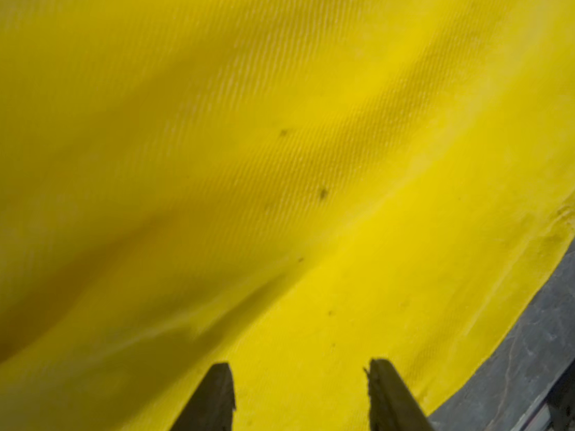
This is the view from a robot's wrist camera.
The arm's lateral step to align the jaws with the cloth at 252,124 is 1.2 centimeters left.
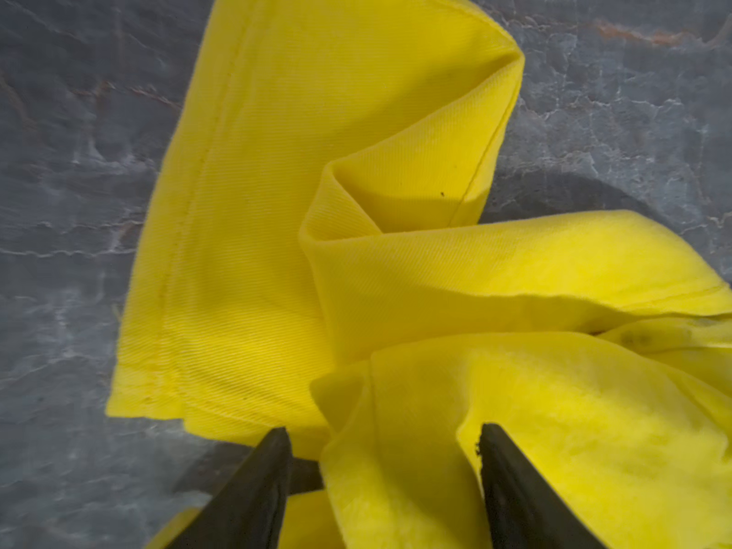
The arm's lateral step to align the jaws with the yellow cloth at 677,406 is 12.0 centimeters right.
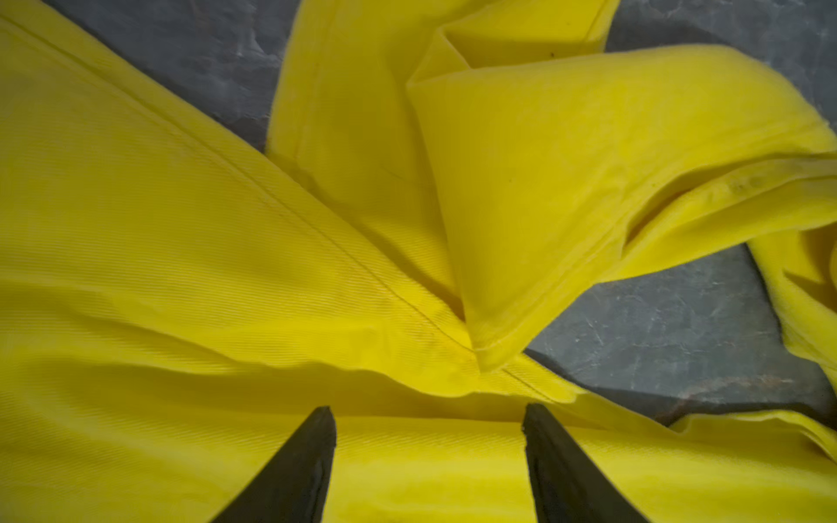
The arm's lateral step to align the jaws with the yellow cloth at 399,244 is 1.1 centimeters left.
